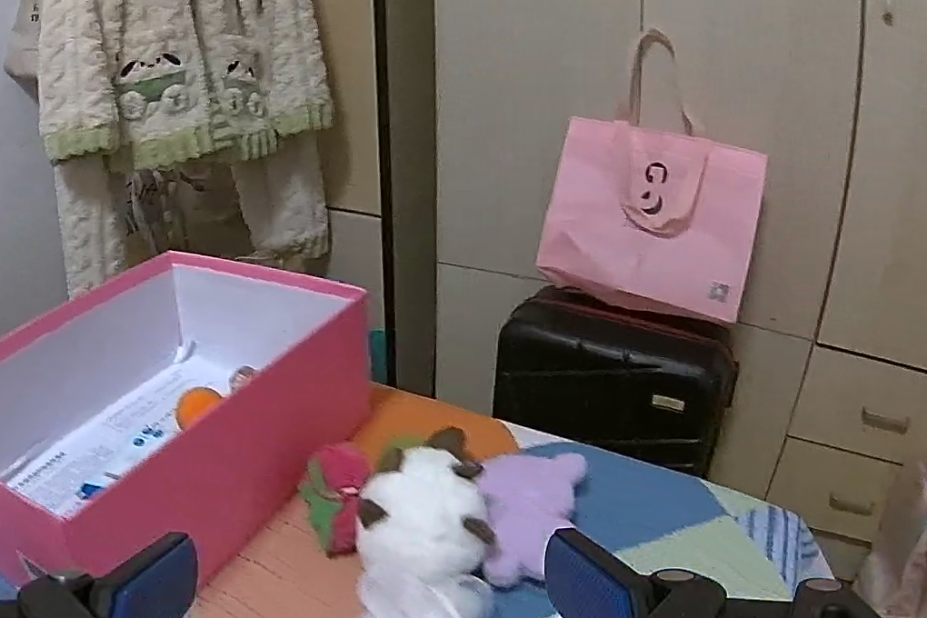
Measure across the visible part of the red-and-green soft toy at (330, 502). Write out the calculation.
Physical span ≈ 6.6 cm
Endpoints: (321, 548), (342, 443)
Span in the image = √((342 − 321)² + (548 − 443)²) = 107 px
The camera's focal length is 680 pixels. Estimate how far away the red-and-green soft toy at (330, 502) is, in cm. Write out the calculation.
Distance from the camera = focal length × physical span ÷ span in the image = 680 × 6.6 ÷ 107 = 41.9 cm
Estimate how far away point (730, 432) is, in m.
1.119
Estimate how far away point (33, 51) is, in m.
1.294
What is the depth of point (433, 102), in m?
1.295
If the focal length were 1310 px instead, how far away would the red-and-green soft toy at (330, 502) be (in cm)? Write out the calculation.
Distance from the camera = focal length × physical span ÷ span in the image = 1310 × 6.6 ÷ 107 = 80.8 cm
